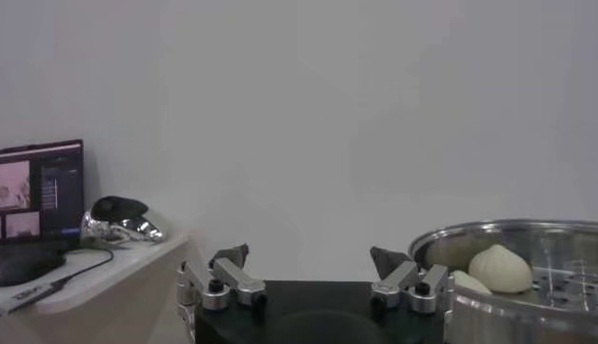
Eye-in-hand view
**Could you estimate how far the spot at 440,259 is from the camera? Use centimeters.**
Approximately 46.0 centimeters

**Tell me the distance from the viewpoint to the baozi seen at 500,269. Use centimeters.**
Approximately 41.5 centimeters

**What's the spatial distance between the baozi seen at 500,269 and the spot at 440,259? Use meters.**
Approximately 0.076 meters

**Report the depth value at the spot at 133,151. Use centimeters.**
Approximately 76.9 centimeters

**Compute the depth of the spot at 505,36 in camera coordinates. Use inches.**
Approximately 24.4 inches

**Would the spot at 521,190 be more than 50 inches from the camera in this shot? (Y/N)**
N

